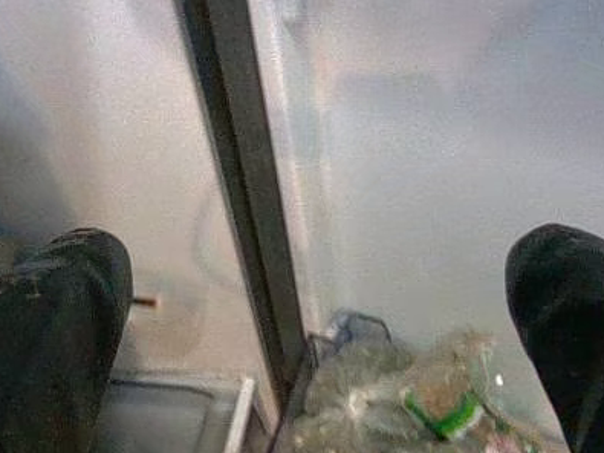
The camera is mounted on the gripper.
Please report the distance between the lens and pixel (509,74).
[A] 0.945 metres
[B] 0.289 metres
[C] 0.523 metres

[B]

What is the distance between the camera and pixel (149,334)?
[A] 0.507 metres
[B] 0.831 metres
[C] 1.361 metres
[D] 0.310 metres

[A]

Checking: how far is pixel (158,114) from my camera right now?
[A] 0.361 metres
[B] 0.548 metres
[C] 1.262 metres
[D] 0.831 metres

[A]

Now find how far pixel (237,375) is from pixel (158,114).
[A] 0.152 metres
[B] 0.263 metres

[B]

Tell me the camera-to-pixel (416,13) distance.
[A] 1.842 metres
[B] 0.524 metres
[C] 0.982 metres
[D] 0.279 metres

[D]

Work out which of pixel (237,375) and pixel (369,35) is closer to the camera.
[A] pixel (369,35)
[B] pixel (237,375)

[A]

